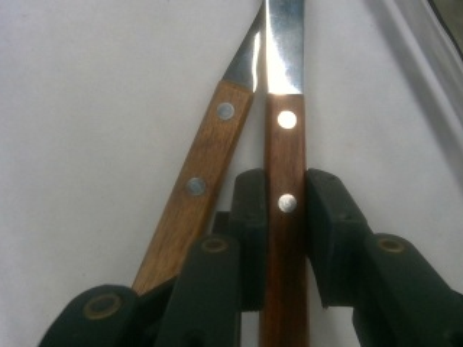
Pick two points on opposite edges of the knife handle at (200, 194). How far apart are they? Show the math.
Actual span ≈ 1.4 cm
Edges: (176, 184), (214, 200)
Apparent span = √((214 − 176)² + (200 − 184)²) = 41 px
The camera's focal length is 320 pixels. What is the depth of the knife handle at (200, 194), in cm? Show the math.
Distance = focal length × actual span ÷ apparent span = 320 × 1.4 ÷ 41 = 10.9 cm
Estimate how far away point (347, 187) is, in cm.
11.4
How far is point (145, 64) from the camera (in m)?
0.12
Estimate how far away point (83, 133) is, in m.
0.12
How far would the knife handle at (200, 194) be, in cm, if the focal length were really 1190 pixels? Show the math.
Distance = focal length × actual span ÷ apparent span = 1190 × 1.4 ÷ 41 = 40.6 cm
